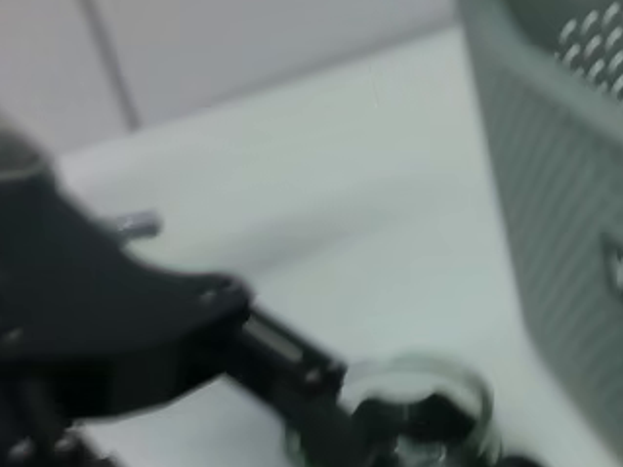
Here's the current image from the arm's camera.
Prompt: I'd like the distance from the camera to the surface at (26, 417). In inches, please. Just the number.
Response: 12.5

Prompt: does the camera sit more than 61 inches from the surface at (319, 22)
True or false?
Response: false

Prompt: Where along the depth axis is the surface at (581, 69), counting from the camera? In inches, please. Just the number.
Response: 19.3

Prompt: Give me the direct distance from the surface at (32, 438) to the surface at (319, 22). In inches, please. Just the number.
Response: 22.1

